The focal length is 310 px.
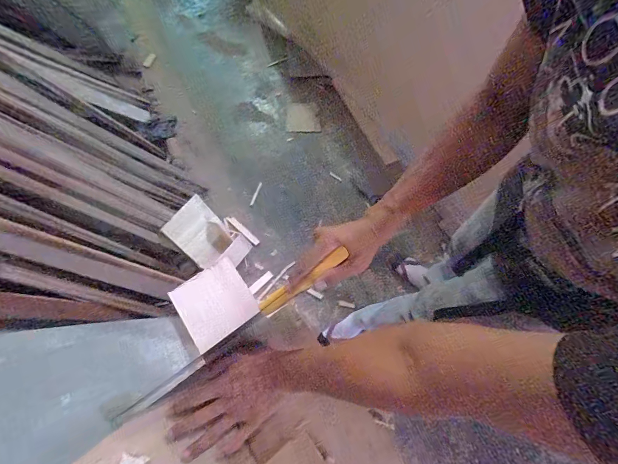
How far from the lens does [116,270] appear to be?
1.027 meters

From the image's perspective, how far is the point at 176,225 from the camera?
1.148 m

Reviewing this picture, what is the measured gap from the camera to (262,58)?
1744 millimetres

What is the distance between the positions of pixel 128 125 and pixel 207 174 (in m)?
0.407

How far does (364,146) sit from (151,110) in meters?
1.111

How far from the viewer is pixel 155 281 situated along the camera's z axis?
1.136 meters

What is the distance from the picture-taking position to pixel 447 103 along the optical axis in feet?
3.706

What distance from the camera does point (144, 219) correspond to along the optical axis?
1.101 m

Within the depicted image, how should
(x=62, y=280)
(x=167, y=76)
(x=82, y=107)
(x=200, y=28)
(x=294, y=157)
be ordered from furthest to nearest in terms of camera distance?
(x=200, y=28), (x=167, y=76), (x=294, y=157), (x=82, y=107), (x=62, y=280)

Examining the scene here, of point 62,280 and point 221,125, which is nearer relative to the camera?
point 62,280

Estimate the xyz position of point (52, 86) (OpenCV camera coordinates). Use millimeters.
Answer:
(-925, -527, 1109)

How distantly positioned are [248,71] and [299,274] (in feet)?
5.537

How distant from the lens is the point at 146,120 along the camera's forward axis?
1521 mm

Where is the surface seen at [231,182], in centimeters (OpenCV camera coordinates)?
(-38.3, -24.1, 150.9)

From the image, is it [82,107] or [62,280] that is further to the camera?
[82,107]

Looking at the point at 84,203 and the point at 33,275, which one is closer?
the point at 33,275

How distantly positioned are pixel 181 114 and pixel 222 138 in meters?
0.242

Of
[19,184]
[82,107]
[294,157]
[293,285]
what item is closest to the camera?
[293,285]

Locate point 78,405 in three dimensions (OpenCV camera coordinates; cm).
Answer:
(-49.1, 36.9, 65.3)

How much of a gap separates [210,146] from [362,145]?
2.617 feet

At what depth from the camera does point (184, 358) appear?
3.303ft

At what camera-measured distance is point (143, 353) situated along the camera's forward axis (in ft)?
2.931

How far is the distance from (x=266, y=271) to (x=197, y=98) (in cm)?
105.5
